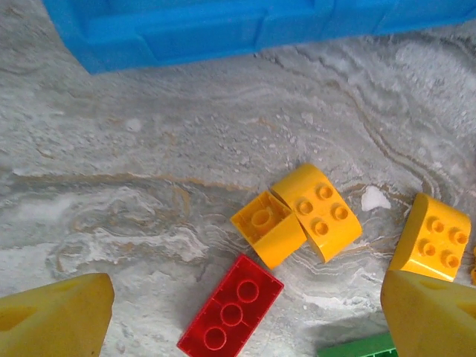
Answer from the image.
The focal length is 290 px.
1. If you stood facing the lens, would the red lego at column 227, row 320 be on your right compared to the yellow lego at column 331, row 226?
yes
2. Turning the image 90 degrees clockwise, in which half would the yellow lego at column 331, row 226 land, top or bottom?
bottom
